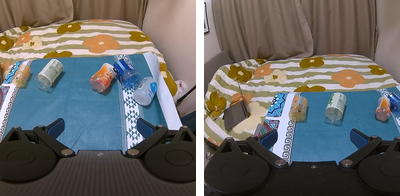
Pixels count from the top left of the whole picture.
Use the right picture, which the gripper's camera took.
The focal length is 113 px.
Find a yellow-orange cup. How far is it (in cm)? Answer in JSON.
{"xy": [298, 110], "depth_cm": 37.5}
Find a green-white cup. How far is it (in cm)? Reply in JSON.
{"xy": [335, 108], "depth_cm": 36.4}
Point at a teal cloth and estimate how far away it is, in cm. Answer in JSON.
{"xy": [321, 136], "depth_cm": 36.3}
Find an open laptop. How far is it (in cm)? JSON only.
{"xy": [235, 111], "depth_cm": 73.2}
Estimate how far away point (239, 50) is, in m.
1.22
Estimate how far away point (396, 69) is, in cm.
94.9
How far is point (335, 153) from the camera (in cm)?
31.4
